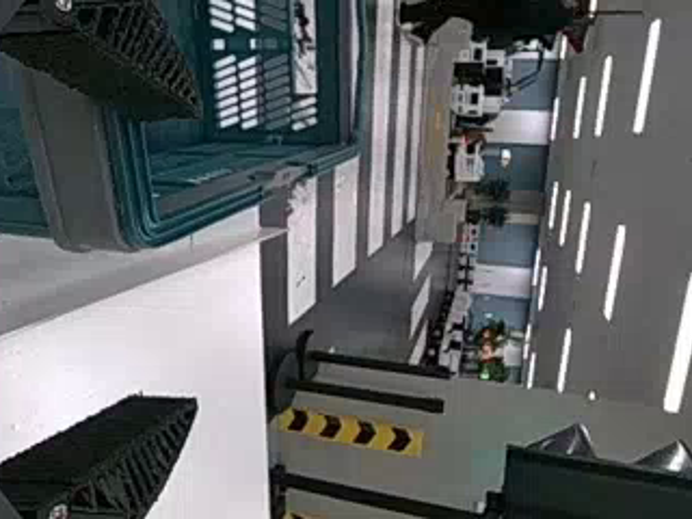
The distance between the lens and pixel [636, 37] is 5.9 m.
The distance between the lens and pixel [619, 316] is 5.4 m.
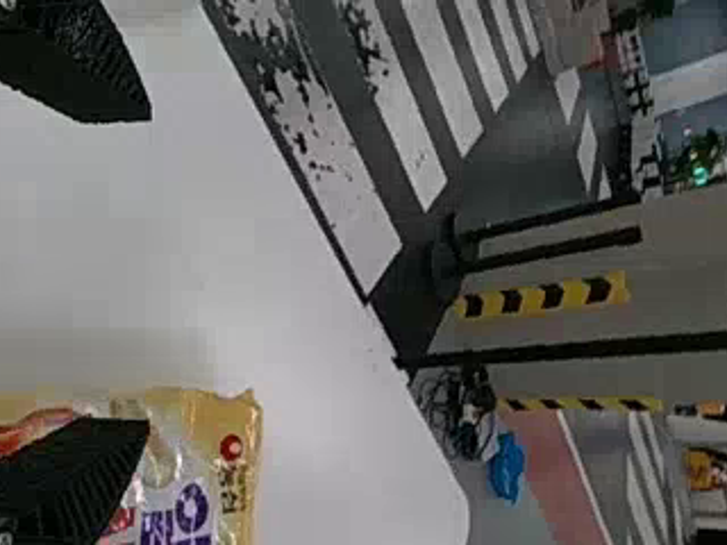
The distance between the lens and pixel [482, 135] is 3.4 m.
The distance between the lens and pixel [94, 164] is 0.3 m.
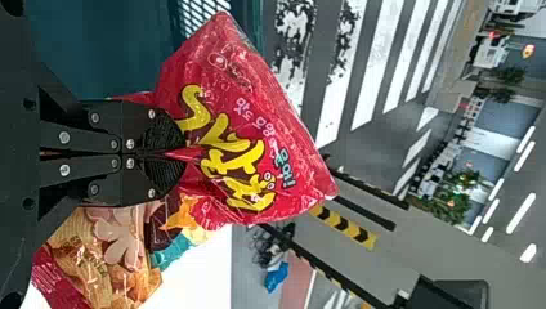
The distance between the lens and pixel [327, 62] is 2.2 m.
The distance between the lens and pixel [398, 183] is 7.0 m.
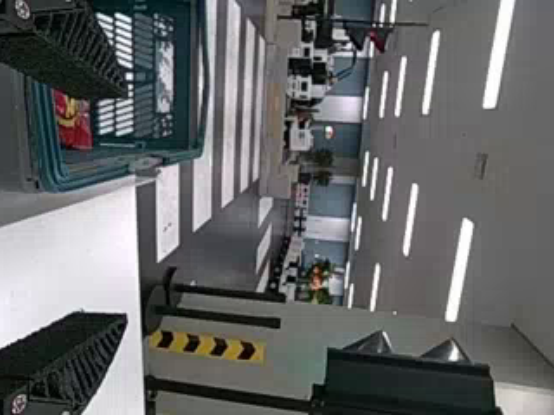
The distance between the lens and pixel [421, 377] is 1.7 m.
The distance between the lens and pixel [248, 367] is 2.5 m.
